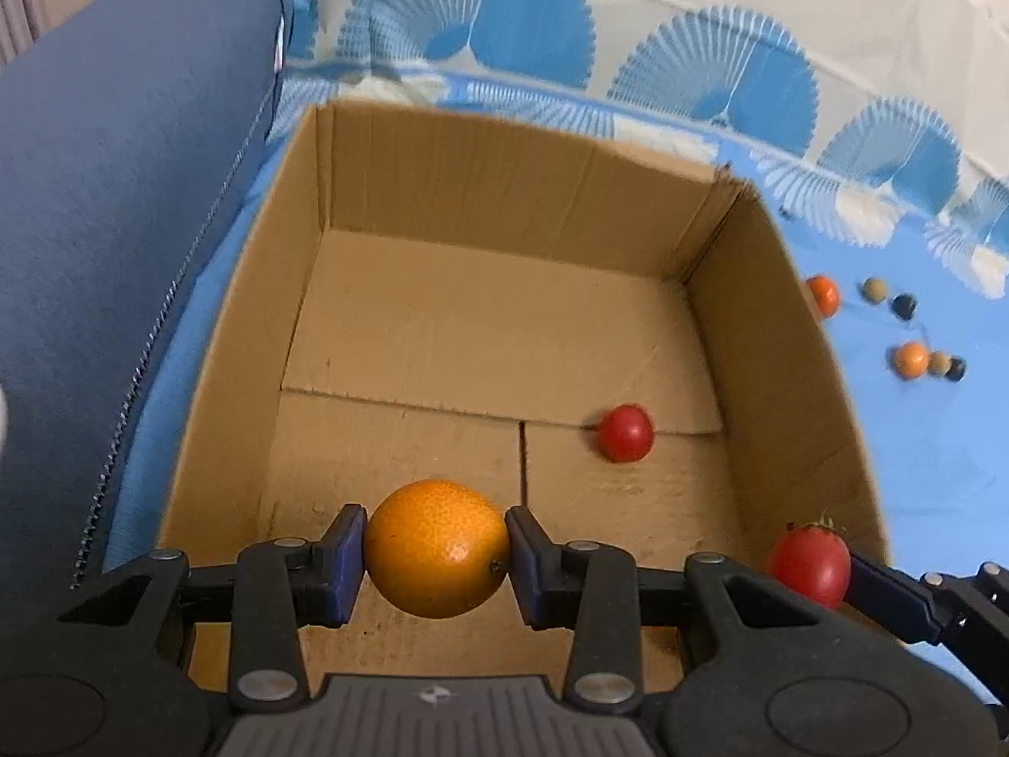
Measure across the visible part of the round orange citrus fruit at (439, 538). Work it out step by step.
Physical size ≈ 3.3 cm
Opposite edges: (414, 615), (458, 484)
Size in pixels = √((458 − 414)² + (615 − 484)²) = 138 px
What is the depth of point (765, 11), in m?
0.452
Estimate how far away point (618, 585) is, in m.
0.086
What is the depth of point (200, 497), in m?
0.187
